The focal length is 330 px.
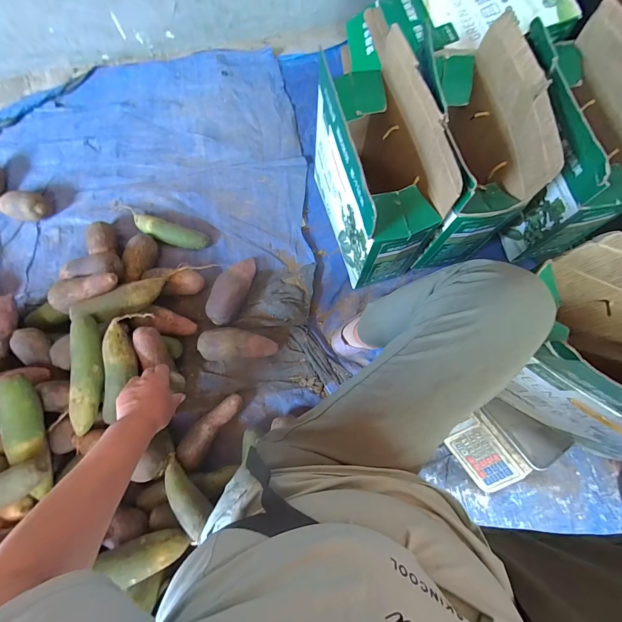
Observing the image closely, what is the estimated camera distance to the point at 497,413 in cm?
65.3

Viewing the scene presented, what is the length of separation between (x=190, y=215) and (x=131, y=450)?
2.090ft

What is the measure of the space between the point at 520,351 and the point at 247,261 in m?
0.609

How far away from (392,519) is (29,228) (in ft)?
3.388

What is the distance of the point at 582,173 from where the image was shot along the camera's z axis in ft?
1.772

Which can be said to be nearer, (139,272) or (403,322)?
(403,322)

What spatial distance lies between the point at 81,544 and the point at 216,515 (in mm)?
125

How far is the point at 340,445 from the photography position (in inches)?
14.41

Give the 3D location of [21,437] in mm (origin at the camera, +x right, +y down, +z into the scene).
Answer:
(-491, 215, 552)

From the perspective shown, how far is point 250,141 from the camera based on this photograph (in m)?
0.881

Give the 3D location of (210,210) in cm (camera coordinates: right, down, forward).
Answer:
(-26.1, -26.3, 84.9)

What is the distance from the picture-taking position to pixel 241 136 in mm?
880

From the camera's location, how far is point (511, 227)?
0.768 meters

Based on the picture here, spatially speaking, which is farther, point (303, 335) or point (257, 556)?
point (303, 335)

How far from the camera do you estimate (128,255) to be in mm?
753

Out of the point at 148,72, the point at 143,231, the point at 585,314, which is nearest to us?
the point at 585,314

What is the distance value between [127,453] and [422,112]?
0.652 metres

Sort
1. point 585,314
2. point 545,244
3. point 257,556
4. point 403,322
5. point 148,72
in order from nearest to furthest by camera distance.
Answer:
1. point 257,556
2. point 403,322
3. point 585,314
4. point 545,244
5. point 148,72

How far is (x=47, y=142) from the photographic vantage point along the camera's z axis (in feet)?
2.887

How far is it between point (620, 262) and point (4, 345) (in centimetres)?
101.8

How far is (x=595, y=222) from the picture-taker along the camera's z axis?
635 mm

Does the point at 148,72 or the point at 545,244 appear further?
the point at 148,72

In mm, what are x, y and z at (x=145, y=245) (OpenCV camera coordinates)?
(-390, -154, 767)
